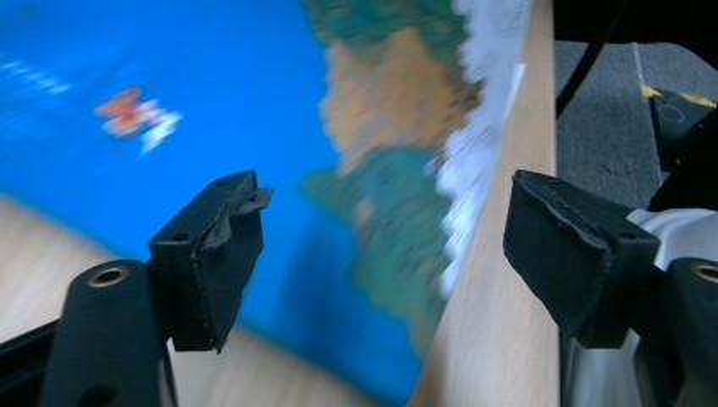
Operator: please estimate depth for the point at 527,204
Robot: 9.0 centimetres
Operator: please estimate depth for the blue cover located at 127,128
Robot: 14.6 centimetres
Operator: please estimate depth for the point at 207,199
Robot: 8.1 centimetres
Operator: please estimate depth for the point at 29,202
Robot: 12.6 centimetres
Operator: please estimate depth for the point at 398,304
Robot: 13.6 centimetres
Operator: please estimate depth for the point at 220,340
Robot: 7.2 centimetres
